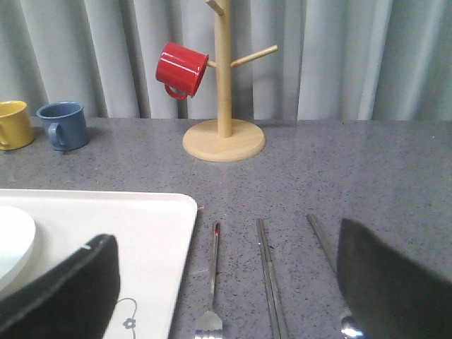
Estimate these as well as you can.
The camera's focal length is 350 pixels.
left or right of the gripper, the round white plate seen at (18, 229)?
left
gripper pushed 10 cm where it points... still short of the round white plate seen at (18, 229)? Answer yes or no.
Yes
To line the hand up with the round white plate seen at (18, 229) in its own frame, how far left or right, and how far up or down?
25.5 cm left, 15.6 cm down
